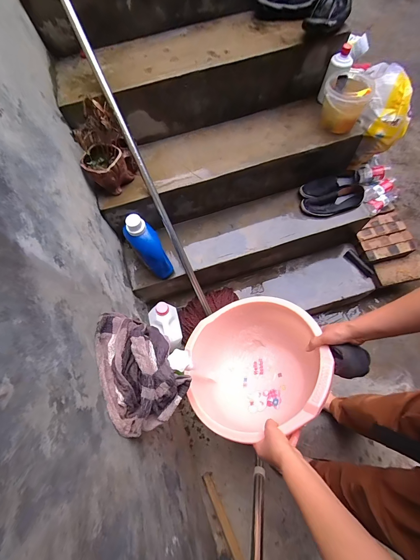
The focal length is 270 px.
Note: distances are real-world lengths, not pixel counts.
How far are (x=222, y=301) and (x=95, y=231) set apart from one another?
564 mm

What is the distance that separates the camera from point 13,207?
0.434 metres

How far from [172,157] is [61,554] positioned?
1048 millimetres

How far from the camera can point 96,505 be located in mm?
392

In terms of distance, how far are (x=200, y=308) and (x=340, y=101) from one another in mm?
909

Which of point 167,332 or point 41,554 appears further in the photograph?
point 167,332

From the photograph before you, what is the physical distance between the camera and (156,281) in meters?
1.035

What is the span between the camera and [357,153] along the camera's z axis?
1.160 meters

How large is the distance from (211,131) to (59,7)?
0.569m

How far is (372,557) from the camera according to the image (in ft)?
0.975

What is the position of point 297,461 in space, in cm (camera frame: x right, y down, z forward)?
(14.2, 29.3, 43.0)

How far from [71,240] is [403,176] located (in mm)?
1845

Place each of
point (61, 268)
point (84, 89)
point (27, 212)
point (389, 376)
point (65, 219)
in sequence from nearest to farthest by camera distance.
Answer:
point (27, 212), point (61, 268), point (65, 219), point (84, 89), point (389, 376)

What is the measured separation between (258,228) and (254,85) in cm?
51.6

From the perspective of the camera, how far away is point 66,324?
47.7 centimetres

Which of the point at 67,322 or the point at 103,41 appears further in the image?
the point at 103,41

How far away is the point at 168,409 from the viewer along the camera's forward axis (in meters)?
0.558

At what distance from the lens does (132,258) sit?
108.9 cm

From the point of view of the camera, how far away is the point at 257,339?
807 millimetres

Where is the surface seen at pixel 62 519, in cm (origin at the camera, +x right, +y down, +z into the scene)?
(-17.6, 28.6, 31.8)

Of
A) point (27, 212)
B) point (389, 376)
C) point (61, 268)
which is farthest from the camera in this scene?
point (389, 376)

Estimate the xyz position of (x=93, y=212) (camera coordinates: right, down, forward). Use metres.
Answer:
(-0.374, -0.217, 0.856)

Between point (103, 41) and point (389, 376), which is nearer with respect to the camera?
point (103, 41)
